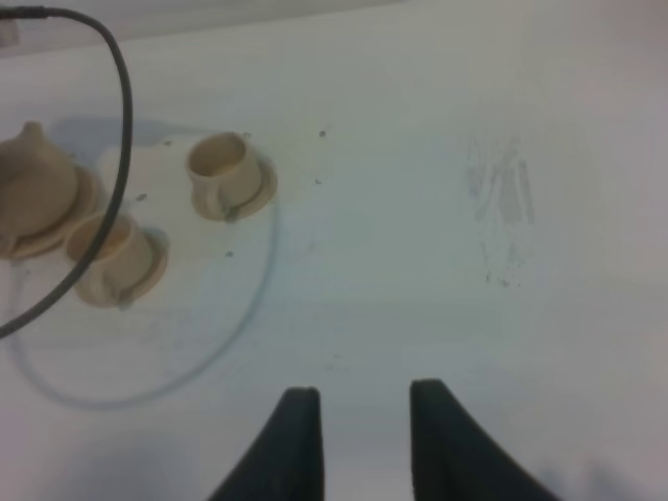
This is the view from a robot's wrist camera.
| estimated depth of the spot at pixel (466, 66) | 61.5 cm. |
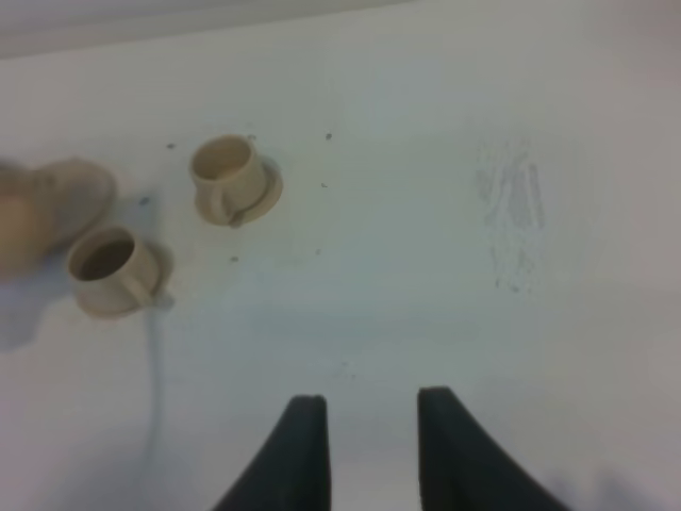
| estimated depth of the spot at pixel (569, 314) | 42.4 cm. |
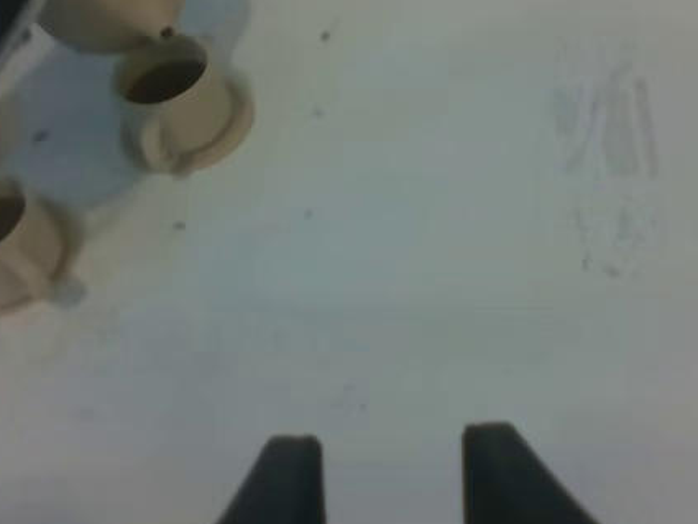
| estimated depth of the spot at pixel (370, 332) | 44.8 cm. |
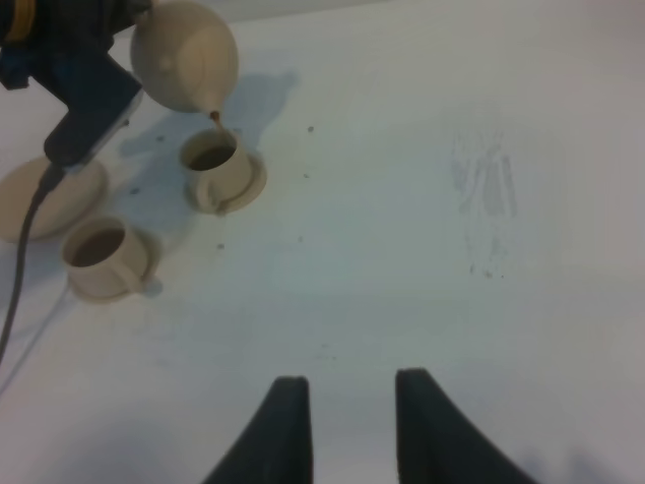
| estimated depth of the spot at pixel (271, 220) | 51.9 cm. |
